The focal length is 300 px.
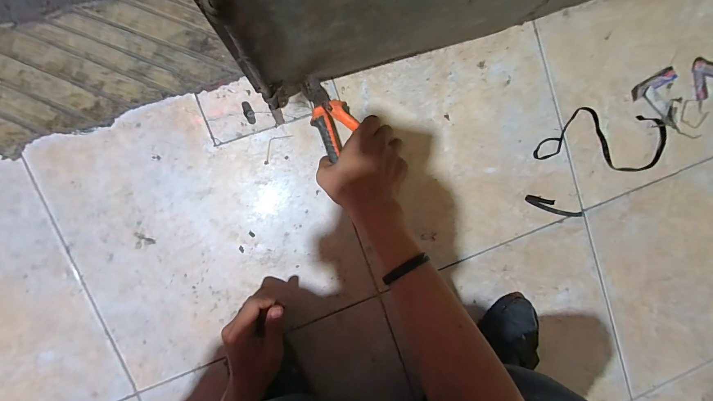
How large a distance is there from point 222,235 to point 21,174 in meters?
0.279

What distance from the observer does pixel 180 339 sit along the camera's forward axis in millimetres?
472

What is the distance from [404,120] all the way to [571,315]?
1.575 feet

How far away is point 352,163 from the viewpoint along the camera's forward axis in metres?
0.361

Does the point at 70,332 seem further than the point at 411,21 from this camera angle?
Yes

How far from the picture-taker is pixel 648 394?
61.2 centimetres

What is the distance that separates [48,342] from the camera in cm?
44.7

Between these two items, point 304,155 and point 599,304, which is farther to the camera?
point 599,304

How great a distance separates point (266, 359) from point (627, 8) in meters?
0.802

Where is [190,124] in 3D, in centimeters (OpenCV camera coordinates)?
(-24.2, -11.1, 44.5)

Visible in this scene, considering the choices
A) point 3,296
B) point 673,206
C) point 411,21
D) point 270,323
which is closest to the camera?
point 411,21

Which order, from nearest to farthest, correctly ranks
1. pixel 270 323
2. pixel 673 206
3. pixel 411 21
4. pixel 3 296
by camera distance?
pixel 411 21 < pixel 270 323 < pixel 3 296 < pixel 673 206

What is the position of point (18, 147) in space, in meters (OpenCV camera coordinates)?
(-0.469, -0.073, 0.422)

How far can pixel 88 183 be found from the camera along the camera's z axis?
43.4 cm

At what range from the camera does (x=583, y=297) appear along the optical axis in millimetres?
564

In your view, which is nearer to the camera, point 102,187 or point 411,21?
point 411,21

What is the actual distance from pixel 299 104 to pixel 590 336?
0.676m

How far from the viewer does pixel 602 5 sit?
517mm

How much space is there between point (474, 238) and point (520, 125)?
0.211 metres

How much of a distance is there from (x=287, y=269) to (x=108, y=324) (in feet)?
0.894

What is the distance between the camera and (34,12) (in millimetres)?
480

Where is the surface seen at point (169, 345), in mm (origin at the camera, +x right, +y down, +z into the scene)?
(-288, 223, 469)

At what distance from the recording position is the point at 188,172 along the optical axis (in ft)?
1.473
